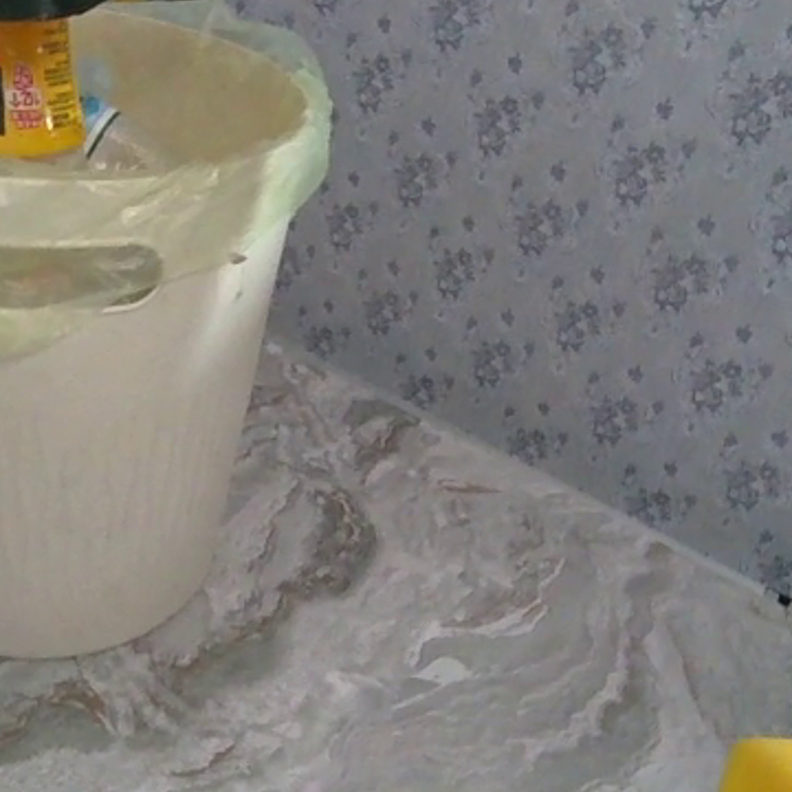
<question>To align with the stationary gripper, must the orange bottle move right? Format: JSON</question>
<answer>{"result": true}</answer>
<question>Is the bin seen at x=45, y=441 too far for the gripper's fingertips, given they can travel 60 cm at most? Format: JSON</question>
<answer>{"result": false}</answer>
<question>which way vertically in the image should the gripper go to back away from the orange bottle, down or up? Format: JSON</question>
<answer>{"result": "down"}</answer>
